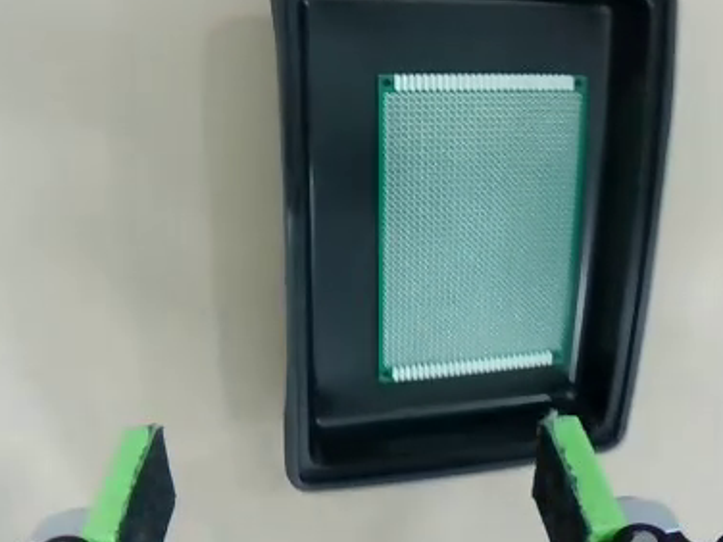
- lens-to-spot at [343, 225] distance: 25.3cm
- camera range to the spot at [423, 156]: 24.8cm
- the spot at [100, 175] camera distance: 23.2cm
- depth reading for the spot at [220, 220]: 24.5cm
